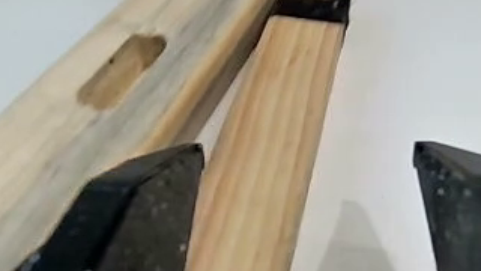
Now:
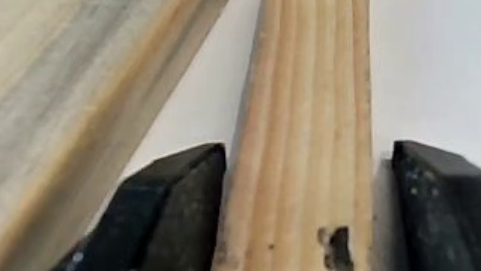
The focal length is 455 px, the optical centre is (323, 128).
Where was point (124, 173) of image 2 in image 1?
out of view
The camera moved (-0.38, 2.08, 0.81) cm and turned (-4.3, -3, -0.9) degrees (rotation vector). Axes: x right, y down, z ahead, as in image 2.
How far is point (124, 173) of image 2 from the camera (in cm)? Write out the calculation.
In image 1: out of view, so can't triangulate
Estimated depth ≈ 10.1 cm
